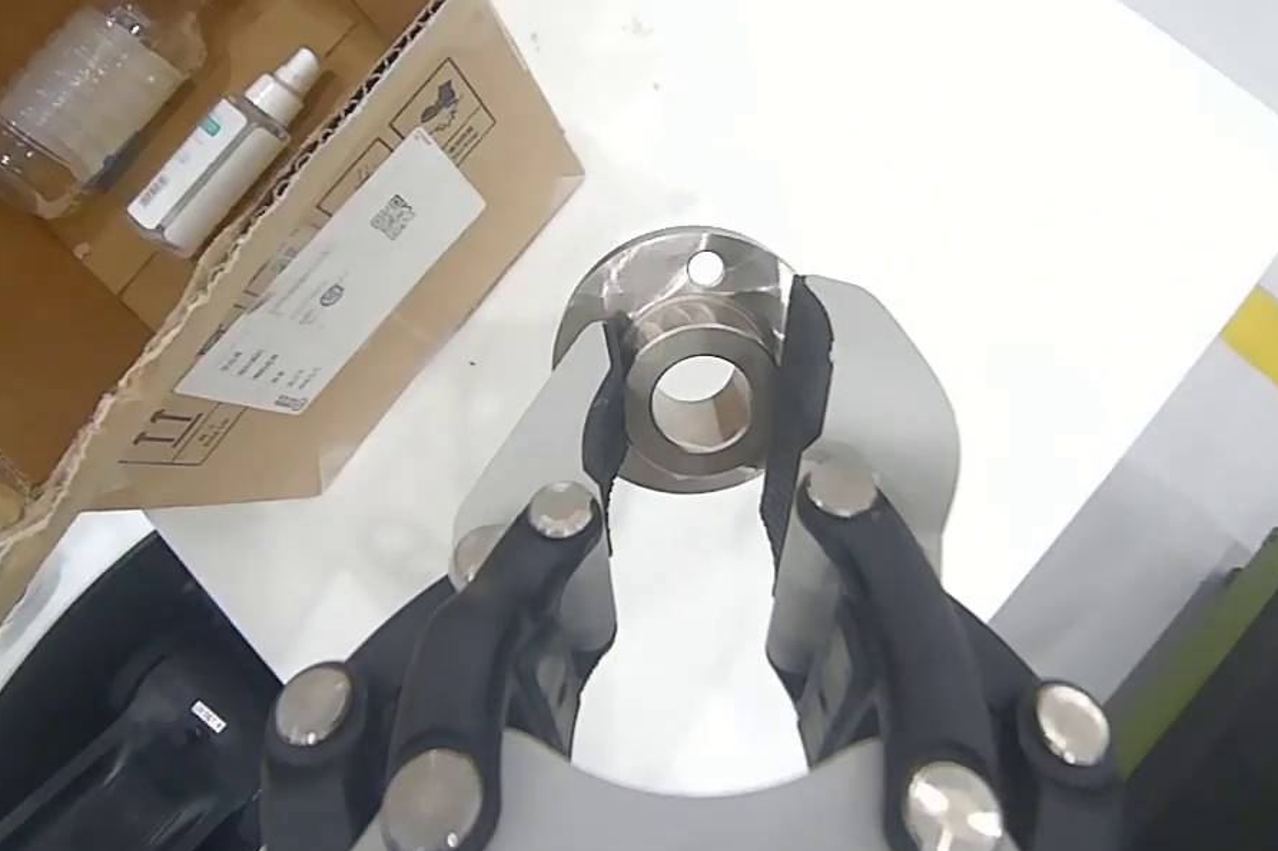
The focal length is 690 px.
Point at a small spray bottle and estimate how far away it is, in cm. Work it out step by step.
Location: (241, 132)
Opposite edges: (152, 241), (313, 51)
Span in pixels = sqrt((313 - 152)^2 + (241 - 51)^2) = 249 px
Real span: about 13.9 cm
Depth = focal length * real span / span in pixels = 690 * 13.9 / 249 = 38.5 cm
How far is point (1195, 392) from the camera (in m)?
0.94
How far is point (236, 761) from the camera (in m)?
0.70
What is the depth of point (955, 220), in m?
0.37
